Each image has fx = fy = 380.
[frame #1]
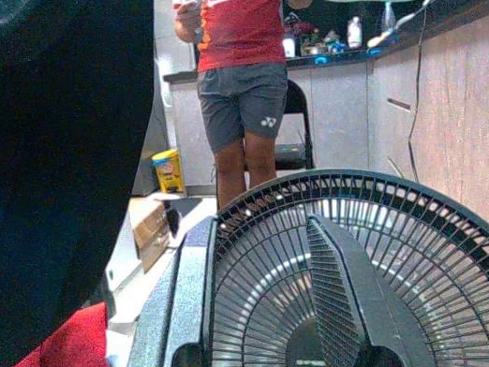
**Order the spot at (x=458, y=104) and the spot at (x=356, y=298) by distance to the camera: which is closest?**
the spot at (x=356, y=298)

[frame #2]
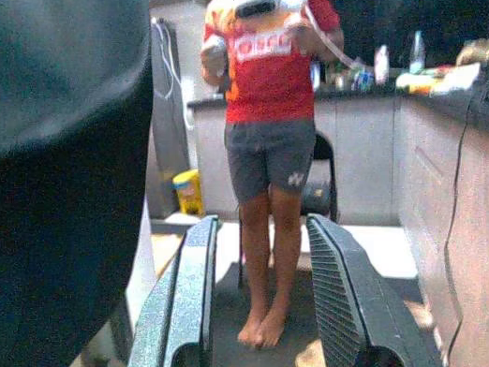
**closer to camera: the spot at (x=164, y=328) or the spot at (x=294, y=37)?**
the spot at (x=164, y=328)

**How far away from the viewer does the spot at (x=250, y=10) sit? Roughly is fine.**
around 122 cm

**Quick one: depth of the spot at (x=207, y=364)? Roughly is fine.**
around 7 cm

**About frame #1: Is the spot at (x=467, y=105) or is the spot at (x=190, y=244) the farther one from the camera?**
the spot at (x=467, y=105)

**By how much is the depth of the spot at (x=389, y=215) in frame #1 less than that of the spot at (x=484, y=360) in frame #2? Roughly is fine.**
52 cm

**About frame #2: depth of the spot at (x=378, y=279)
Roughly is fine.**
around 8 cm

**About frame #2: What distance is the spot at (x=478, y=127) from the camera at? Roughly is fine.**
around 82 cm

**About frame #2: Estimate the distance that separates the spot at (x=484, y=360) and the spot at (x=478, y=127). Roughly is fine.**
around 48 cm

